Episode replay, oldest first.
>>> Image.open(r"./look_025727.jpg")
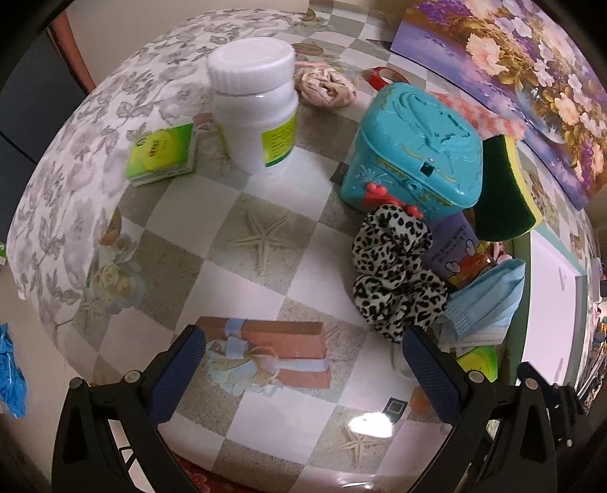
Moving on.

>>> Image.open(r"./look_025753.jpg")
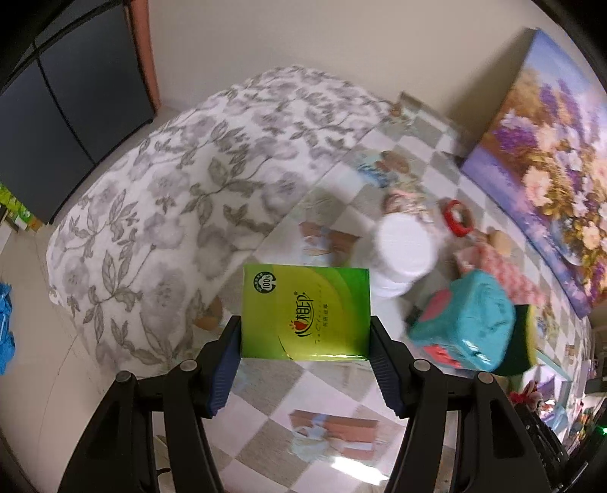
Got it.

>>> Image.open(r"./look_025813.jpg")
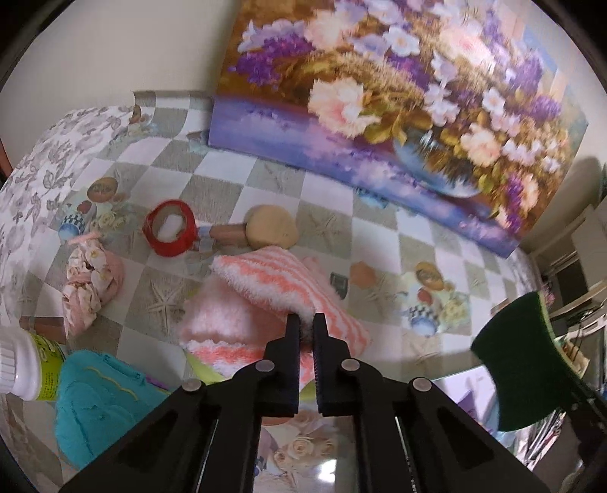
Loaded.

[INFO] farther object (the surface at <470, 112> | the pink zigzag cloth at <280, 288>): The surface at <470, 112>
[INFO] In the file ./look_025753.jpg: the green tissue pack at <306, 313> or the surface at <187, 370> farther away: The green tissue pack at <306, 313>
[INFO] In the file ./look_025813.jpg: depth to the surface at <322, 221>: 10.2in
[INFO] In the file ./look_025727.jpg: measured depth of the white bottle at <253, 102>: 4.3in
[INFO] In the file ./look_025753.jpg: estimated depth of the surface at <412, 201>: 10.7in
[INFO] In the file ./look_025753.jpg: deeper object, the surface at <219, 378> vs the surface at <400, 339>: The surface at <400, 339>
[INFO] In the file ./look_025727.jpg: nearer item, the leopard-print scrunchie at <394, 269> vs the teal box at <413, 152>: The teal box
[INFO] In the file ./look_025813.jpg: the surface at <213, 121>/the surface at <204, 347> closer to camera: The surface at <204, 347>
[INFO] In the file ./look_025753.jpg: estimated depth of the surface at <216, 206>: 10.4in
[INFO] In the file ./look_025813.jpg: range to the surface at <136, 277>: 7.0in
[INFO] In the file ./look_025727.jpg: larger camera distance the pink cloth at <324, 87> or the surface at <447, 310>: The pink cloth at <324, 87>
